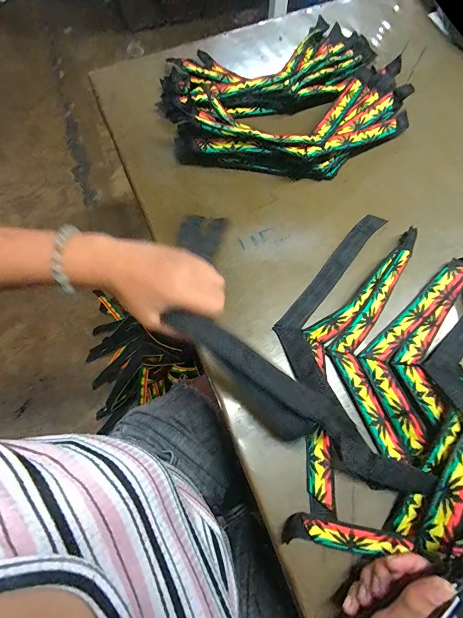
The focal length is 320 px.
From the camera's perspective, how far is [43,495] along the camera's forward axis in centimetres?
17.4

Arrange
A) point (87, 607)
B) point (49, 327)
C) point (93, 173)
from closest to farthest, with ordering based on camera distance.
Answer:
point (87, 607)
point (49, 327)
point (93, 173)

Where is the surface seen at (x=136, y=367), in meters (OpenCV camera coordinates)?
(-0.312, 0.192, 1.054)

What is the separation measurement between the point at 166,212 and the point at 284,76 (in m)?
0.278

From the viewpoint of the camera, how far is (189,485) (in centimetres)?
37.7

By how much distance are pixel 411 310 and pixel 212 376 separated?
0.250 meters

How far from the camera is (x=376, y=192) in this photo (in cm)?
45.4

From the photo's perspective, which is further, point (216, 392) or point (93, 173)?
point (93, 173)

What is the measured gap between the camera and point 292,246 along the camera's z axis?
42.8 cm

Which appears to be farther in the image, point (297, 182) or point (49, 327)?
point (49, 327)

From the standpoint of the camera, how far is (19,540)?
0.152 metres

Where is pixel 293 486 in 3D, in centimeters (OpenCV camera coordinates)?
(6.4, 18.1, 32.9)

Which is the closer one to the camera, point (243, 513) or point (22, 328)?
point (243, 513)

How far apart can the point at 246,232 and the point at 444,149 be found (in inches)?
12.62

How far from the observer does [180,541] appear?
215 millimetres

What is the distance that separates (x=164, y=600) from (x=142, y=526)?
40mm

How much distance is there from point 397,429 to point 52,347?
1.116 m

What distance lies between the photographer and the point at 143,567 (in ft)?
0.611

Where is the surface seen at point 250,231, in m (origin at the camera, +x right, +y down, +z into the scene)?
(0.026, -0.105, 0.437)

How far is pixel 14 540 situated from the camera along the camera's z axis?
15.1 centimetres

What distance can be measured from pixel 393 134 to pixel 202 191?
296 mm

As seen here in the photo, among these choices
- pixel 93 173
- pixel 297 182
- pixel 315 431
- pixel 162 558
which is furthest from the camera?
pixel 93 173

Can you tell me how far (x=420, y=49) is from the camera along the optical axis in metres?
0.554
